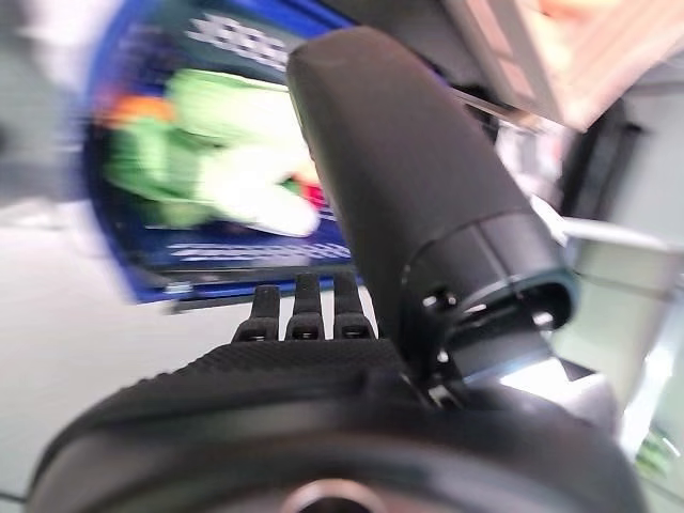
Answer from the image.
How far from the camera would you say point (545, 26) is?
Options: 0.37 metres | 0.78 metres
0.37 metres
